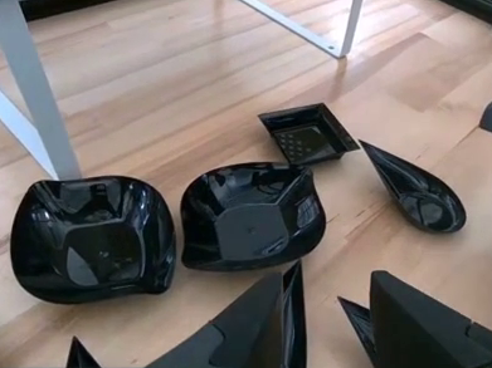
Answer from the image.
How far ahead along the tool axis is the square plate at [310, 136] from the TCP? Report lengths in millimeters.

249 millimeters

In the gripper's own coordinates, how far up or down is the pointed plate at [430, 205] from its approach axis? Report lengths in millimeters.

down: 36 millimeters

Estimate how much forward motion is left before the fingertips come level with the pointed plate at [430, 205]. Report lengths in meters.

0.193 meters

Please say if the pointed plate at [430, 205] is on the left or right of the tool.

right

